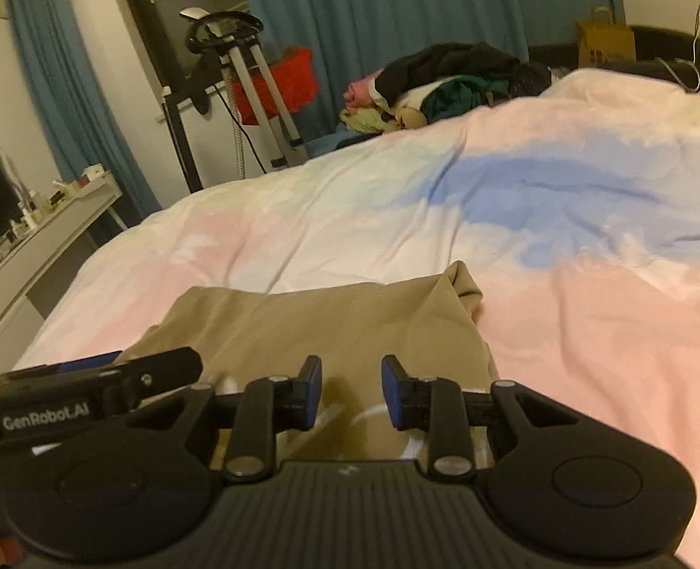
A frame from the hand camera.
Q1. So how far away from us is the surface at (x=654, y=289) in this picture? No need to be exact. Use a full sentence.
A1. Seen from the camera, the surface at (x=654, y=289) lies at a depth of 0.18m.

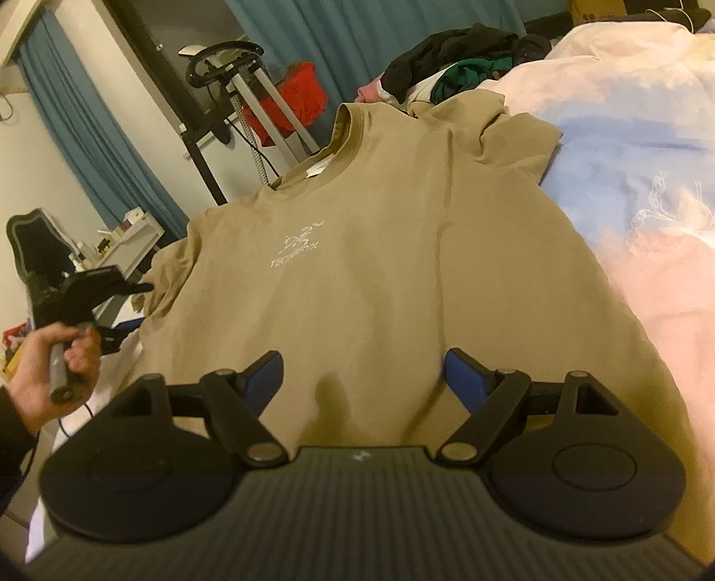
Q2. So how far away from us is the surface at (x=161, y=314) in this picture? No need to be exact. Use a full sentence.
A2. Seen from the camera, the surface at (x=161, y=314) lies at a depth of 0.38m.

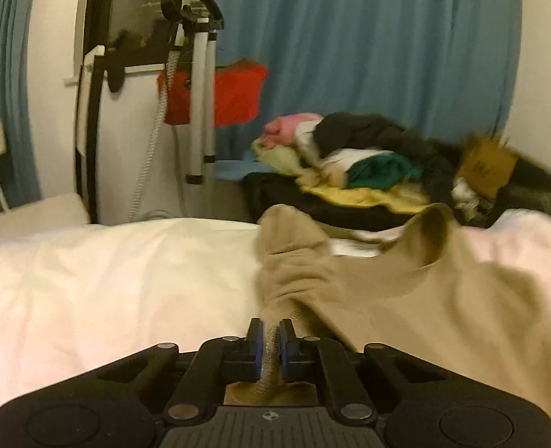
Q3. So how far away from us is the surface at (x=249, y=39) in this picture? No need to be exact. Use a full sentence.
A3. Seen from the camera, the surface at (x=249, y=39) lies at a depth of 1.02m.

